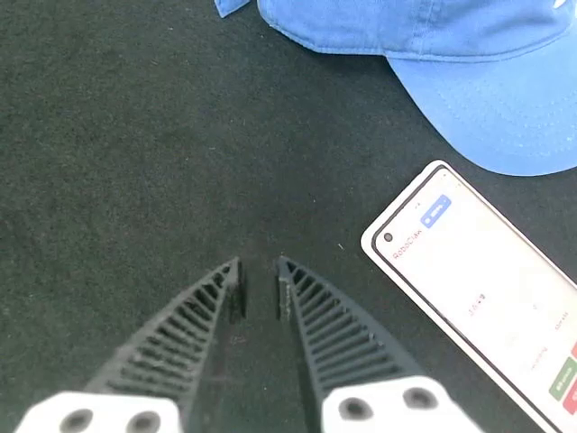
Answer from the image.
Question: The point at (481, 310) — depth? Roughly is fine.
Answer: roughly 21 centimeters

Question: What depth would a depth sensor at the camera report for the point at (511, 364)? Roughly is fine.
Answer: roughly 20 centimeters

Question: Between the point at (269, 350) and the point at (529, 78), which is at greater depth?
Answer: the point at (529, 78)

